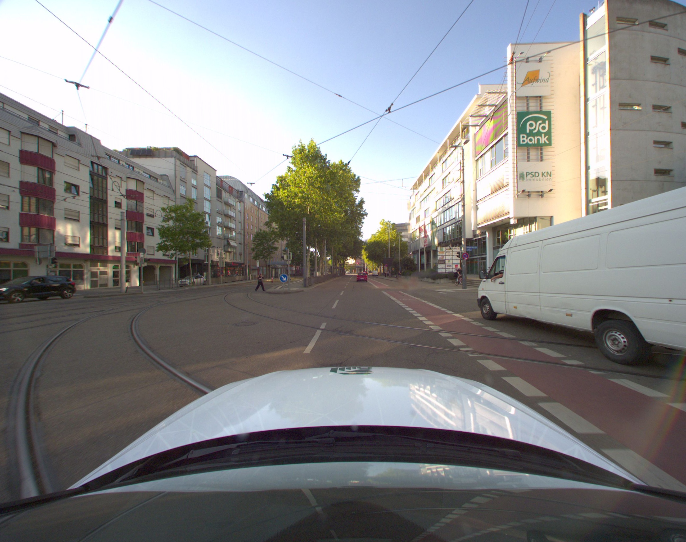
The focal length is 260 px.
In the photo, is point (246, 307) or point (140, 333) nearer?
point (140, 333)

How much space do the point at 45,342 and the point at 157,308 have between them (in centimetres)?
613

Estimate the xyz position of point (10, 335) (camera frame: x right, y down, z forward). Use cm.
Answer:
(-897, 173, 684)

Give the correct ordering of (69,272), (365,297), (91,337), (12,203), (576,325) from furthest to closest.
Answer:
1. (69,272)
2. (12,203)
3. (365,297)
4. (91,337)
5. (576,325)

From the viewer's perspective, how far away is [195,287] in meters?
27.0

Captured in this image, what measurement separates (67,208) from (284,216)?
22.8 metres

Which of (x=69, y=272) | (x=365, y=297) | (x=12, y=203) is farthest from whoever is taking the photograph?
(x=69, y=272)

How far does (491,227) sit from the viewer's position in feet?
118

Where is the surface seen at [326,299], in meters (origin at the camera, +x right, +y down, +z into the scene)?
(-1.20, 1.62, 14.24)

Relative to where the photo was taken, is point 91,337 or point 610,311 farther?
point 91,337

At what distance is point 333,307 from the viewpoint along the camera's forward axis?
11.0 m

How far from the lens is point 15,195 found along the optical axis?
2259cm

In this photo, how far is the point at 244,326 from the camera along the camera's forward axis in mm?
7538

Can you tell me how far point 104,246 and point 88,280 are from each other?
173 inches

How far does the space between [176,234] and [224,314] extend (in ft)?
79.0

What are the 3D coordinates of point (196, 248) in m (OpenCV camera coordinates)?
(-16.39, -2.20, 27.76)

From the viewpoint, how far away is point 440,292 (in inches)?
758

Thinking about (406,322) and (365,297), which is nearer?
(406,322)

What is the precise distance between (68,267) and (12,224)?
568cm

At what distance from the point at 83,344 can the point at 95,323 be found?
11.8 feet

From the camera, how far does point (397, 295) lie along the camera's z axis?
1661cm

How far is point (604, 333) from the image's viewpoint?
4.40m

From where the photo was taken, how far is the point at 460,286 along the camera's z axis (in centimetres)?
2336
